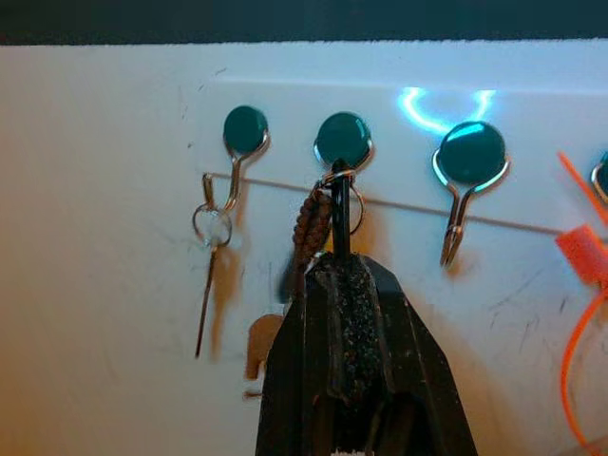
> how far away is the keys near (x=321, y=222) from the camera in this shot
10.4 centimetres.
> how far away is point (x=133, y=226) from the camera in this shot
17.6 centimetres.
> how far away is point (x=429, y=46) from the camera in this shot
12.1 centimetres.
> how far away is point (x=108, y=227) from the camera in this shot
18.4 centimetres.
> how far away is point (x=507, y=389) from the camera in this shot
11.3 centimetres.
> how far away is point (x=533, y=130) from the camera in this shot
10.8 centimetres.
